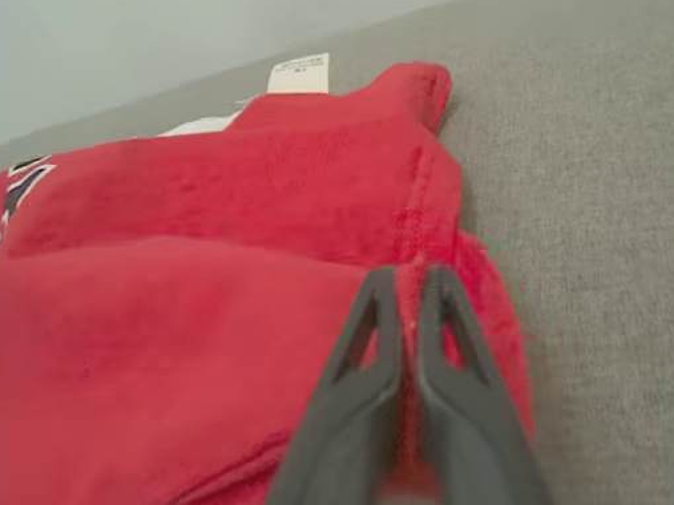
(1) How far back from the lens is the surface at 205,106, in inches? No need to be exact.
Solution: 15 in
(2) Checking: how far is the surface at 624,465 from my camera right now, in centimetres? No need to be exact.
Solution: 14 cm
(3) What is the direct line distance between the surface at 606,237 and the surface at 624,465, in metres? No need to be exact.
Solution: 0.07 m
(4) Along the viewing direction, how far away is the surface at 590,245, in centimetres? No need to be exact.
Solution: 19 cm
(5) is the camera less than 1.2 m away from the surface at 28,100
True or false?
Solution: true
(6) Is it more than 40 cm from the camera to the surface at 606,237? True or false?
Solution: false
